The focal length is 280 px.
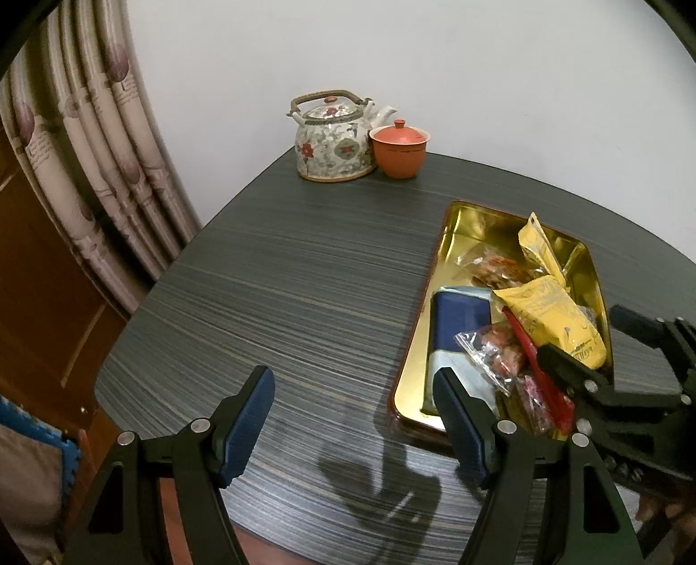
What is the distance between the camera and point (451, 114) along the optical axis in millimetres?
393

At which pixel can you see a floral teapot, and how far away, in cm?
[332, 141], 35.5 cm

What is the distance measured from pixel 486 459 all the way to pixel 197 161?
34.15 inches

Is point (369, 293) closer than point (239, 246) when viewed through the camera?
Yes

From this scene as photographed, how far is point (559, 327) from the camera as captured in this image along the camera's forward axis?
146 mm

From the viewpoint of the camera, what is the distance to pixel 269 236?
1.074ft

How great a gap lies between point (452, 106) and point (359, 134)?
0.187 meters

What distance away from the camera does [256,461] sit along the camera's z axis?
6.52 inches

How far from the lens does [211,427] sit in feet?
0.225

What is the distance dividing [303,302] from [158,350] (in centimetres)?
16.3

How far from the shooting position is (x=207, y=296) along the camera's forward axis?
27.1 cm

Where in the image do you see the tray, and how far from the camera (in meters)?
(464, 227), 0.292 meters

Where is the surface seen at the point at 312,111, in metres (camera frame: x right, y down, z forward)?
(-0.054, -0.257, 0.357)

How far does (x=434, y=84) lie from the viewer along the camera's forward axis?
0.362 metres

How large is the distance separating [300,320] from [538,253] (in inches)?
8.92

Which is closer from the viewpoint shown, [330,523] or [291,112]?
[330,523]

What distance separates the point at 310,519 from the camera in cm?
13.6

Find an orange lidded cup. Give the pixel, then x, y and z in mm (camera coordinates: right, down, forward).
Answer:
(398, 147), at (68, -185, 343)

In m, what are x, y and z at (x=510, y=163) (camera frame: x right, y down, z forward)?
(0.297, -0.224, 0.414)
